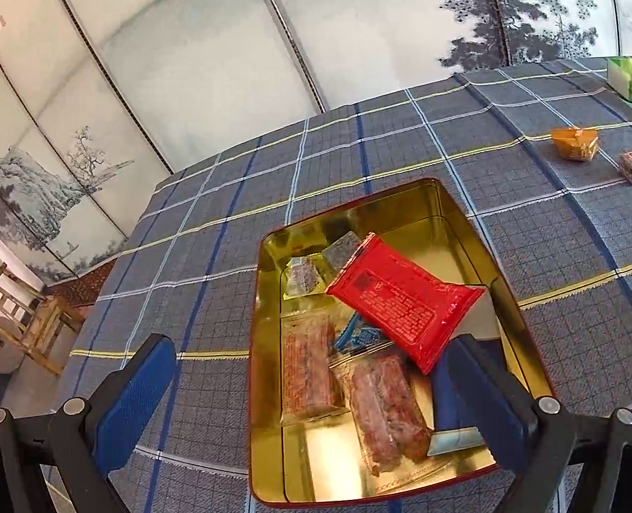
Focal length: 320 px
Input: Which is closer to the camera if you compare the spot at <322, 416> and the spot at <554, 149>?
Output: the spot at <322, 416>
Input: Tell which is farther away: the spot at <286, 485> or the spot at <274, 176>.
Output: the spot at <274, 176>
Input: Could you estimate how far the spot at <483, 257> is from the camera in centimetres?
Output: about 20.4cm
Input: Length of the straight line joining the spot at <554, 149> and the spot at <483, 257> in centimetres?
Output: about 22.1cm
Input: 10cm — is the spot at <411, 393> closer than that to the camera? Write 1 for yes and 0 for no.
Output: 0
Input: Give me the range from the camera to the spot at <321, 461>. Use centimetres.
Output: about 18.7cm
